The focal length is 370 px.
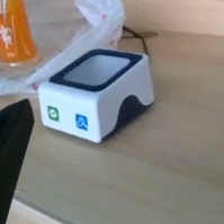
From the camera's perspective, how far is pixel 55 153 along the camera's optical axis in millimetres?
430

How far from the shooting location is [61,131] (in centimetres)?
47.1

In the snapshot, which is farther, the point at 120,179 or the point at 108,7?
the point at 108,7

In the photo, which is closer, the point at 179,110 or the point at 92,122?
the point at 92,122

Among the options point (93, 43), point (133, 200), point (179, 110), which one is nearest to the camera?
point (133, 200)

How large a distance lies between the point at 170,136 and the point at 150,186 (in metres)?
0.087

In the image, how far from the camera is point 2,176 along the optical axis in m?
0.098

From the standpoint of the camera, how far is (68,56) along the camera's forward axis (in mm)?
550

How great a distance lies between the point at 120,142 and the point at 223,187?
0.138 m

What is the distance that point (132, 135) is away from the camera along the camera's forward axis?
1.437 ft

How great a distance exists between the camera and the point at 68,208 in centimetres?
34.7

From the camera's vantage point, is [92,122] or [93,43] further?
[93,43]

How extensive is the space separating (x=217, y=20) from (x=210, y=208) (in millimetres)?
486

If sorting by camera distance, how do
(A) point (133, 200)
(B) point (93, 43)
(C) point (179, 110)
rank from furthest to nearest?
(B) point (93, 43)
(C) point (179, 110)
(A) point (133, 200)

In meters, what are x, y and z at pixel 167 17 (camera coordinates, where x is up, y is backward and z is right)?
(0.198, -0.781, 0.117)

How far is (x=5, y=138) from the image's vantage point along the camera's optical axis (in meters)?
0.103

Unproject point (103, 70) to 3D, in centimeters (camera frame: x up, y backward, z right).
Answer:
(5.0, -45.6, -0.8)

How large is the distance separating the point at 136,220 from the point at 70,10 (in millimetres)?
553

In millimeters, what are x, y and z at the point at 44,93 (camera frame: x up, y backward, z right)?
(20, -445, -77)

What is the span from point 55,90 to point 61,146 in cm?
6.5

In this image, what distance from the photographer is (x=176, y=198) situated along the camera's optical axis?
1.091ft

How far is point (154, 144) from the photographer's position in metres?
0.413

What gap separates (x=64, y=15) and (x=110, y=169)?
472 millimetres
